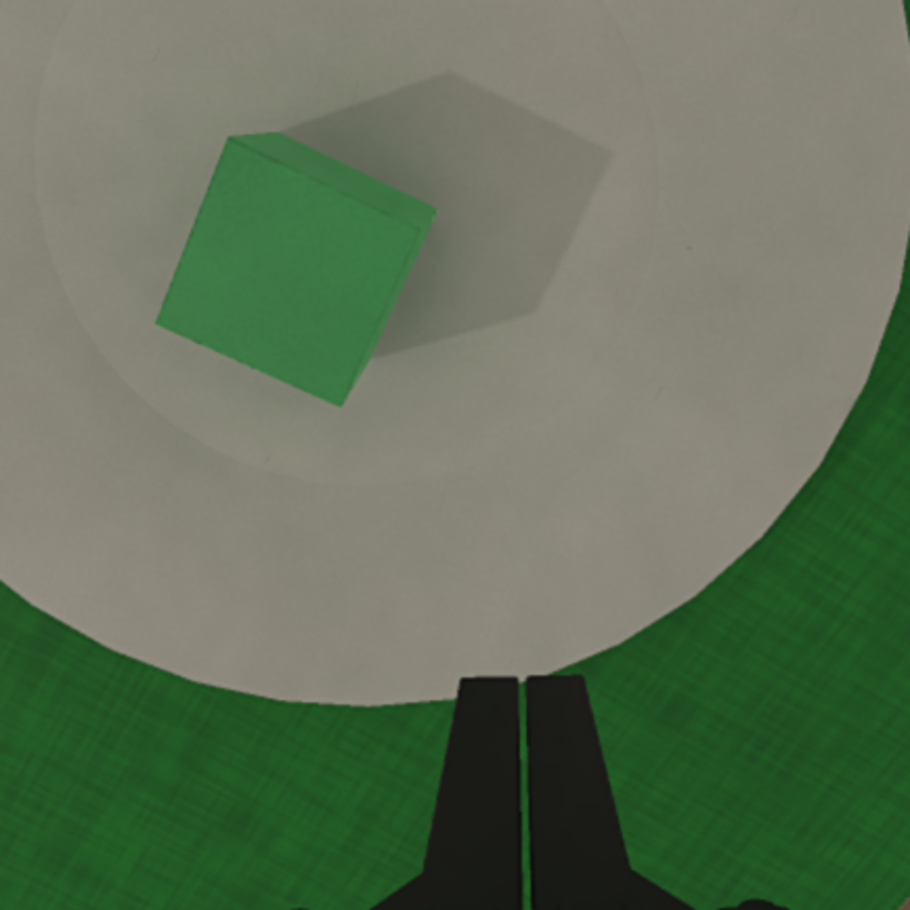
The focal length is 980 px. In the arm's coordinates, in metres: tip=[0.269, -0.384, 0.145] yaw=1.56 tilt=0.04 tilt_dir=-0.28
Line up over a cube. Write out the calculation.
Cube: at (294, 263)
Going straight down, the gripper lands at: (522, 516)
Offset right in the picture ≈ -0.037 m
Offset up in the picture ≈ 0.060 m
Picture right, in the arm's axes = (cos(yaw), sin(yaw)) = (cos(1.56), sin(1.56)) = (0.011, 1.000)
Picture up, in the arm's axes = (-sin(yaw), cos(yaw)) = (-1.000, 0.011)
Move = offset right * picture right + offset up * picture up = -0.037 * (0.011, 1.000) + 0.060 * (-1.000, 0.011) = (-0.060, -0.036) m
Goal = tip + move = (0.269, -0.384) + (-0.060, -0.036) = (0.209, -0.420) m
Distance to move = sqrt((-0.060)^2 + (-0.036)^2) = 0.070 m
Lined up to begin with (within 0.02 m)? 0.070 >= 0.02, so no
